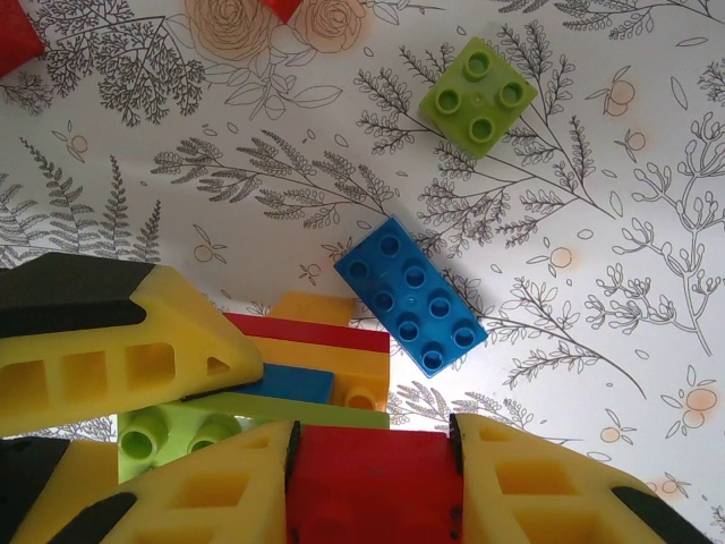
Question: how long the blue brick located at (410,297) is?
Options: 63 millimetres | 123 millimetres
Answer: 63 millimetres

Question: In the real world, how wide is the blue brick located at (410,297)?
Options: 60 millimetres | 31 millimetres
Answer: 31 millimetres

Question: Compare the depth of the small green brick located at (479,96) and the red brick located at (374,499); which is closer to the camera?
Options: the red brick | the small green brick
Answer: the red brick

